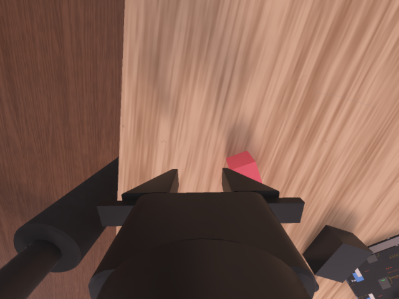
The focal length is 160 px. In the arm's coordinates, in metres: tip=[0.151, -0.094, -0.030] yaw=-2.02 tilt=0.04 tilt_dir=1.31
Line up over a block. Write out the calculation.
Block: pixel (244, 165)
Where the gripper would land: (201, 159)
Offset right in the image ≈ 0.042 m
Offset up in the image ≈ 0.006 m (measured parallel to the ground, though from here the point appears below the landing spot)
Image right, in the arm's axes = (cos(yaw), sin(yaw)) = (cos(-2.02), sin(-2.02)) = (-0.434, -0.901)
Image up, in the arm's axes = (-sin(yaw), cos(yaw)) = (0.901, -0.434)
Move = offset right × image right + offset up × image up = 0.042 × (-0.434, -0.901) + 0.006 × (0.901, -0.434) = (-0.013, -0.040) m
New position = tip + move = (0.151, -0.094) + (-0.013, -0.040) = (0.138, -0.134) m
Distance to move = √((-0.013)² + (-0.040)²) = 0.042 m
Lined up already (within 0.02 m)? 0.042 ≥ 0.02, so no
